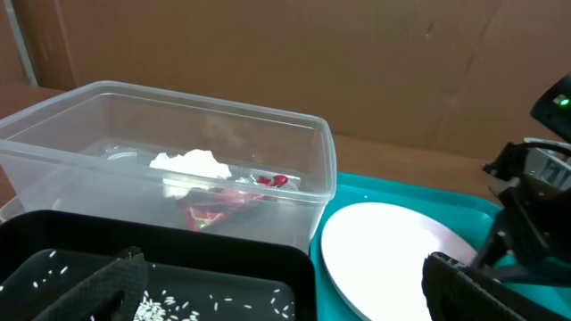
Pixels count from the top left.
<question>How far is the black tray at pixel column 209, row 267 displaced vertically from the end effector's aim, in the end effector frame? [centimetres]</question>
<answer>14.1 centimetres down.</answer>
<question>Is the black tray at pixel column 209, row 267 positioned to the left or right of the gripper in this frame?</question>
<answer>Left.</answer>
<question>left or right of the jaws: the teal tray at pixel column 465, row 212</question>
<answer>Right.</answer>
<question>depth of the teal tray at pixel column 465, row 212
[centimetres]</question>
<answer>43.5 centimetres.</answer>
<question>Ignoring left-right and up-down, how far ahead of the fingers along the gripper's axis is the black tray at pixel column 209, row 267? [centimetres]</question>
<answer>13.2 centimetres.</answer>
